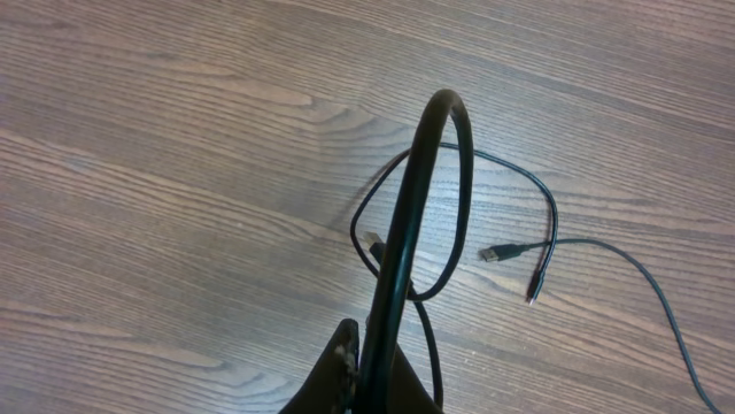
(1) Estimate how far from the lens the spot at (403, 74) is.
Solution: 38.2 centimeters
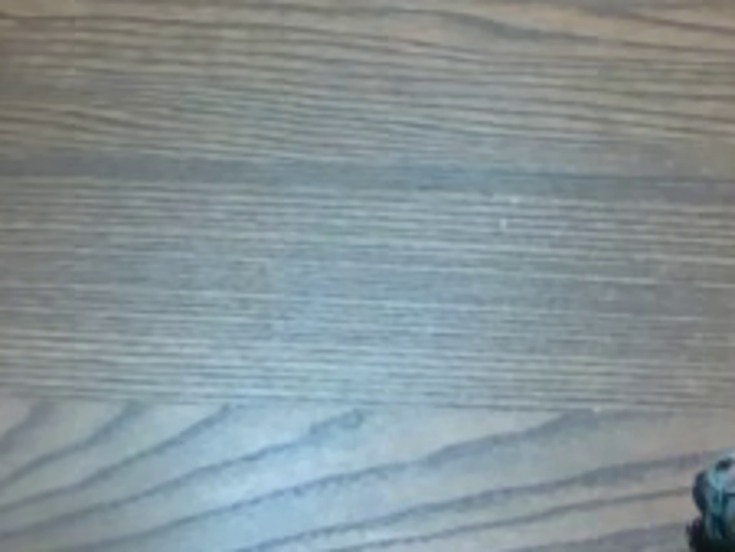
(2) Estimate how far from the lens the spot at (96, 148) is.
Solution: 38.5 centimeters
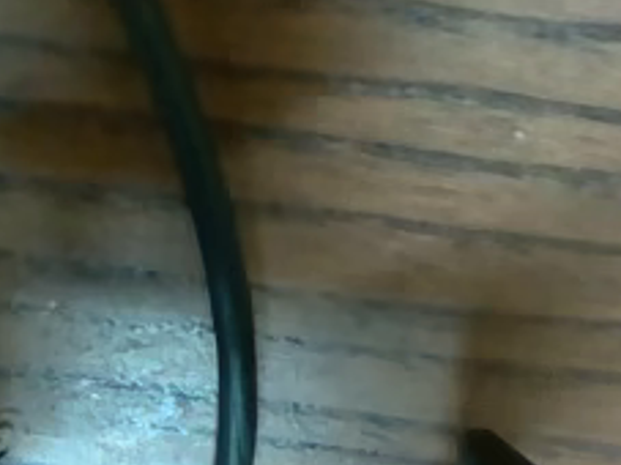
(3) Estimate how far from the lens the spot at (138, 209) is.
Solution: 8.8 centimeters
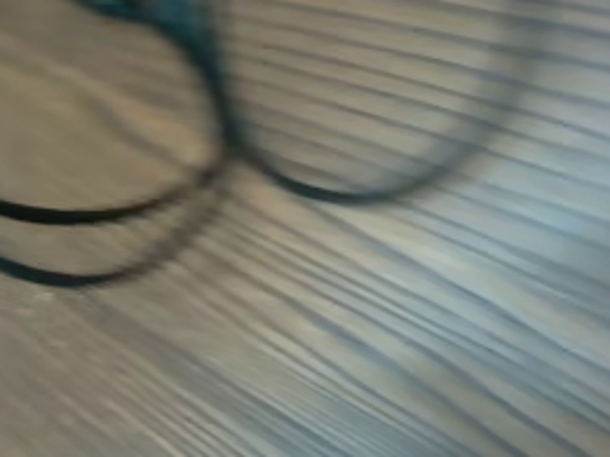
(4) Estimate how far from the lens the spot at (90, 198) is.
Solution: 28.5 centimeters
